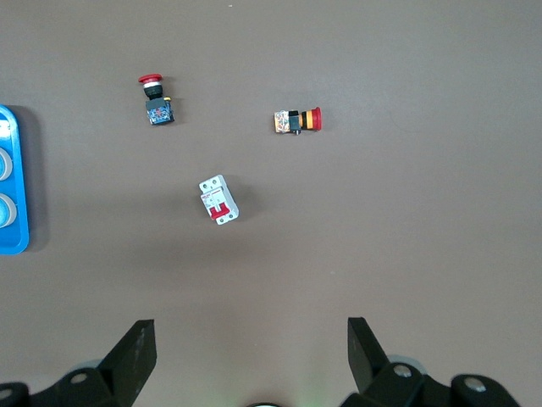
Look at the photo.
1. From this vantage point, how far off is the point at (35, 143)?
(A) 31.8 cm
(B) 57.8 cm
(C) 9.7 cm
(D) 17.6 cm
(B)
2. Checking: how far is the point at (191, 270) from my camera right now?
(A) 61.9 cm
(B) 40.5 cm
(A)
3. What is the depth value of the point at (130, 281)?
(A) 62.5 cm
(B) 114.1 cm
(A)
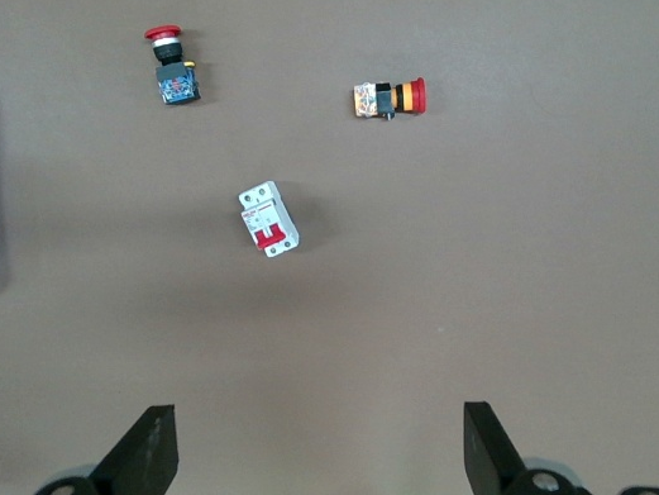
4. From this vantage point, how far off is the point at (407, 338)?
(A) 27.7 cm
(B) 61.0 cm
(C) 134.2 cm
(B)
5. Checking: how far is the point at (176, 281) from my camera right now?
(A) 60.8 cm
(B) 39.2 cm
(A)
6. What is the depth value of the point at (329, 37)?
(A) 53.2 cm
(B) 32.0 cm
(A)
